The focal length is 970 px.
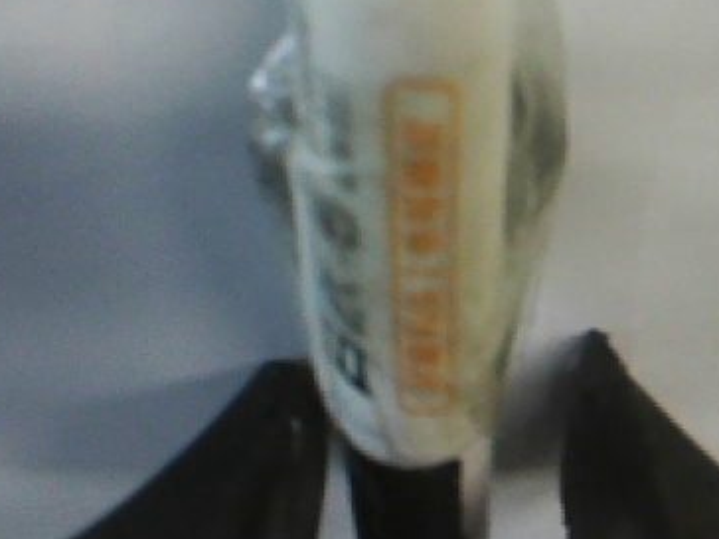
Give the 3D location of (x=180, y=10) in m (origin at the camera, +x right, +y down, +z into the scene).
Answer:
(-0.017, -0.025, 0.095)

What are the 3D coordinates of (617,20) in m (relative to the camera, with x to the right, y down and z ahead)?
(0.027, -0.026, 0.097)

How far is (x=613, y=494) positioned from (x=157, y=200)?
5.9 cm

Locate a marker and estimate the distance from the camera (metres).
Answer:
[403,182], 0.083 metres

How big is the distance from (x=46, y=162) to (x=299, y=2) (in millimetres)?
41

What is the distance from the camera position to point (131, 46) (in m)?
0.10

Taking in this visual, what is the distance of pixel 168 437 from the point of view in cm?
12.9

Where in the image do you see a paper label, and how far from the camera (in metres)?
[419,243], 0.087 metres

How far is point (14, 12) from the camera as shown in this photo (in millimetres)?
96

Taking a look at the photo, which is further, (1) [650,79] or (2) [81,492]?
(2) [81,492]

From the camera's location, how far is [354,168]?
0.274 feet

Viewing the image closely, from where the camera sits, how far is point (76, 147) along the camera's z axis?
0.346 ft

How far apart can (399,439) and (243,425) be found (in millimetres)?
17

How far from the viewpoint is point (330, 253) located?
0.297 feet

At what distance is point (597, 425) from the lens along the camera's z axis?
4.34 inches

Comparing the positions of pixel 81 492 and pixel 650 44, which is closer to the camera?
pixel 650 44

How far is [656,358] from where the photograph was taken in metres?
0.12

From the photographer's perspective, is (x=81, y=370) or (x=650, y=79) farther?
(x=81, y=370)
